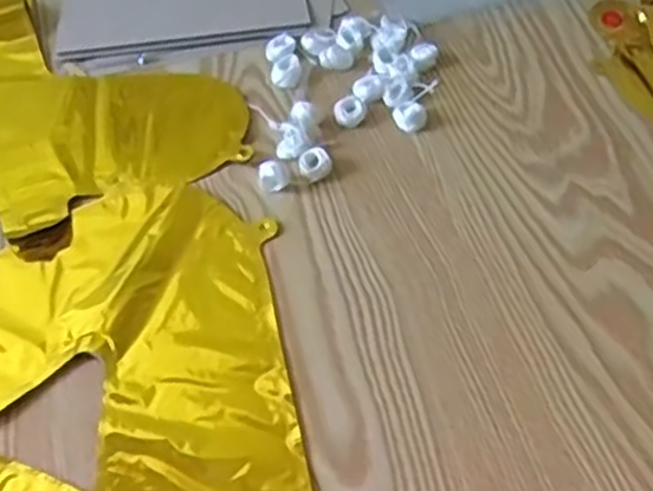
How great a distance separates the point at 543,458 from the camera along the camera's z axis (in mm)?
387

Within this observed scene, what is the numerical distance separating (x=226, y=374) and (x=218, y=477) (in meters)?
0.058

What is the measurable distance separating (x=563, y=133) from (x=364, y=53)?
155 millimetres

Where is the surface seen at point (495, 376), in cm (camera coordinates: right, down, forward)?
(8.8, 6.8, 41.7)

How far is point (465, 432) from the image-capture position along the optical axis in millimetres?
398

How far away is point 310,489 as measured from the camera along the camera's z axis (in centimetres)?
38.2

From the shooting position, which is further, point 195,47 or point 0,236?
point 195,47

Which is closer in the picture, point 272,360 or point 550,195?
point 272,360

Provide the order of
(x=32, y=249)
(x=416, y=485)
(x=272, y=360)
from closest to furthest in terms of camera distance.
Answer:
(x=416, y=485) < (x=272, y=360) < (x=32, y=249)

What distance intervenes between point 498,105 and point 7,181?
1.100 ft

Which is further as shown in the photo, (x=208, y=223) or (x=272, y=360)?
(x=208, y=223)

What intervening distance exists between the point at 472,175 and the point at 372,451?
198 millimetres

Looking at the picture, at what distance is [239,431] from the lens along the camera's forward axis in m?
0.403

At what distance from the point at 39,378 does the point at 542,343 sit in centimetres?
27.0

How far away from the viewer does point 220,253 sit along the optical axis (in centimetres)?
47.5

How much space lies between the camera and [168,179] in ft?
1.702

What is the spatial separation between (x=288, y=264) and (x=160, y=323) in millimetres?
81

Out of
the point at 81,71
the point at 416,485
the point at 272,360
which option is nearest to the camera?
the point at 416,485

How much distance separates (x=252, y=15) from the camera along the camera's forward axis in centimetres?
62.6

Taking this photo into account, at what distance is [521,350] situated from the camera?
42.6 centimetres

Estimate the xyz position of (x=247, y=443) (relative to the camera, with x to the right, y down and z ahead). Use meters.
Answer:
(-0.039, 0.098, 0.398)

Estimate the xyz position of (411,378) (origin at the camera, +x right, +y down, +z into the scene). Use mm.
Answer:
(44, 69, 419)

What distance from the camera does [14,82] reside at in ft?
1.951
